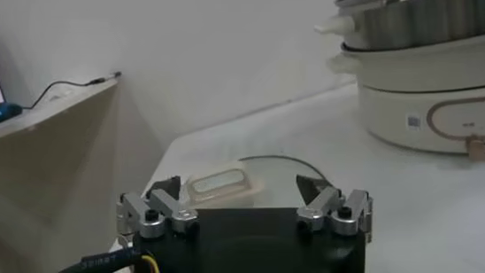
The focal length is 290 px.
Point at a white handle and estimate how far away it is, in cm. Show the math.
Pixel: (338, 25)
Edges: (317, 25), (355, 25)
Size in pixels = 355 - 317 = 38 px
Physical size ≈ 5.6 cm
Distance = focal length * physical size / size in pixels = 290 * 5.6 / 38 = 42.7 cm
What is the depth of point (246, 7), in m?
0.712
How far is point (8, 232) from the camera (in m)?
0.994
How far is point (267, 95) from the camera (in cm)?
77.3
